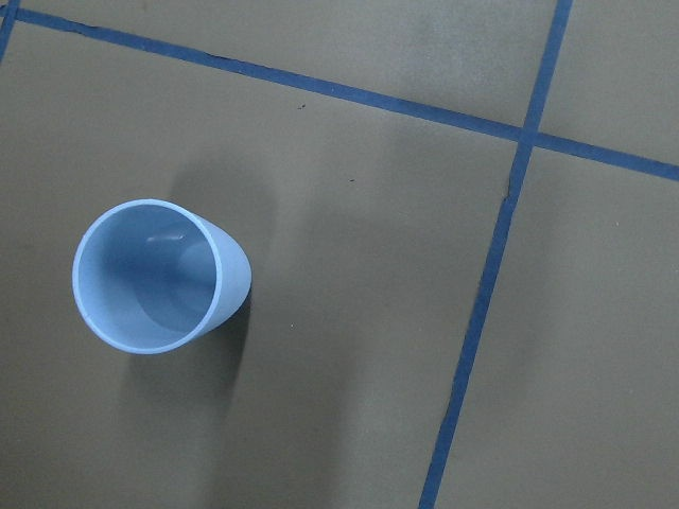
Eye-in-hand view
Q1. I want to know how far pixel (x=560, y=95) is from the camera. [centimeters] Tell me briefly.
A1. Roughly 33.9 centimeters.

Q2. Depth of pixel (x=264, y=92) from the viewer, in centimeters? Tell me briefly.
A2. Looks like 35.5 centimeters.

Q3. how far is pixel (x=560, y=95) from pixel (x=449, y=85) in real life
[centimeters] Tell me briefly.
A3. Best guess: 7.6 centimeters.

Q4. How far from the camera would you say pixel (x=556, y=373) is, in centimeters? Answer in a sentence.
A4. It's 33.1 centimeters away.

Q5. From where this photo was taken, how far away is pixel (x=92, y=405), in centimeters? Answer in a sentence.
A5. Its depth is about 35.5 centimeters.

